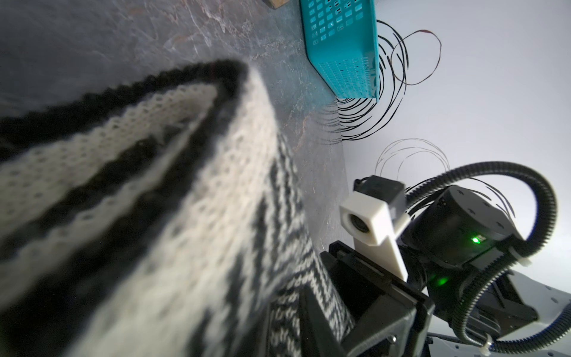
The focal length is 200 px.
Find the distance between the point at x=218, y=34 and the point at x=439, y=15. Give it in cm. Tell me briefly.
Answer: A string stretched from the point at x=218, y=34 to the point at x=439, y=15 would measure 62.9 centimeters.
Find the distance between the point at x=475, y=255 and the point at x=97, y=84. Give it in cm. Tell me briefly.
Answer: A string stretched from the point at x=475, y=255 to the point at x=97, y=84 would measure 25.6 centimeters.
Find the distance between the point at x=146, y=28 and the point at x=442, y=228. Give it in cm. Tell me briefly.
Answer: A string stretched from the point at x=146, y=28 to the point at x=442, y=228 would measure 23.1 centimeters.
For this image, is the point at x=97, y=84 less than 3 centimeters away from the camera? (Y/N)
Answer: N
